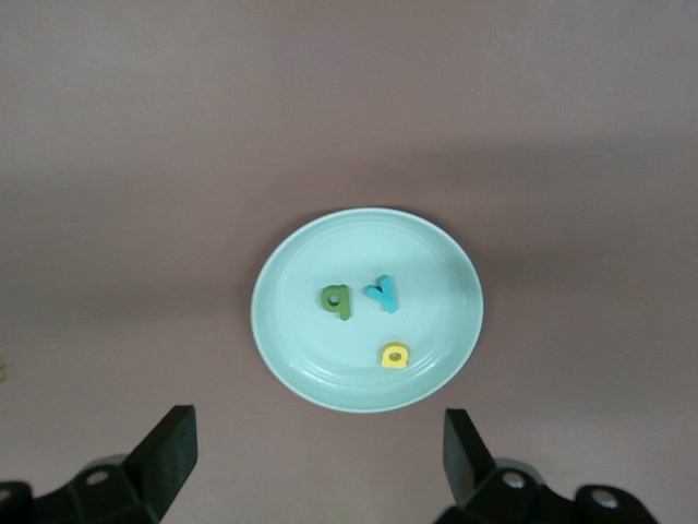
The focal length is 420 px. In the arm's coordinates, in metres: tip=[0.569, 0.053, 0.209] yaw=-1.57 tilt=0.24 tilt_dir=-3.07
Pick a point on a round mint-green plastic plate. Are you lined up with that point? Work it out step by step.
Round mint-green plastic plate: pixel (325, 355)
Where the gripper would land: (331, 248)
Error right in the image ≈ -0.009 m
Error up in the image ≈ -0.107 m
Image right, in the arm's axes = (cos(yaw), sin(yaw)) = (cos(-1.57), sin(-1.57)) = (0.001, -1.000)
Image up, in the arm's axes = (-sin(yaw), cos(yaw)) = (1.000, 0.001)
Move = error right × image right + error up × image up = -0.009 × (0.001, -1.000) + (-0.107) × (1.000, 0.001) = (-0.107, 0.009) m
Target = tip + move = (0.569, 0.053) + (-0.107, 0.009) = (0.462, 0.062) m
Distance to move = √((-0.107)² + 0.009²) = 0.107 m
Lined up (within 0.02 m)? 0.107 ≥ 0.02, so no
